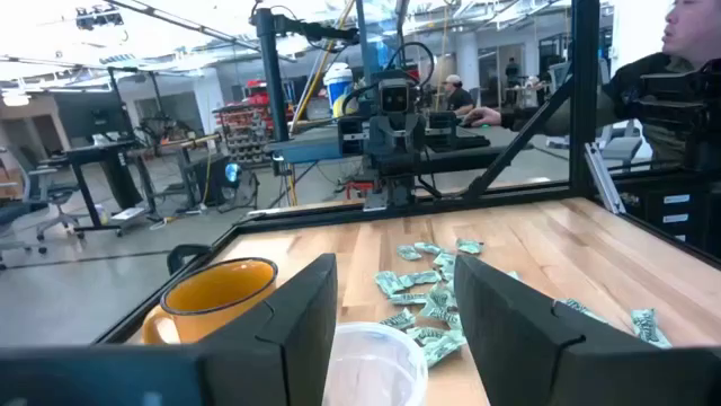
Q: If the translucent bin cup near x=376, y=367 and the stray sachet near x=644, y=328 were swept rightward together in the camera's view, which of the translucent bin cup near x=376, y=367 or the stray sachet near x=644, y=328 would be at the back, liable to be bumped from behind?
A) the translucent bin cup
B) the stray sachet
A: A
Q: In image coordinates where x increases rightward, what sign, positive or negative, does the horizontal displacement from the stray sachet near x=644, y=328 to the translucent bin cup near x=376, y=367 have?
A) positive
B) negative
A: B
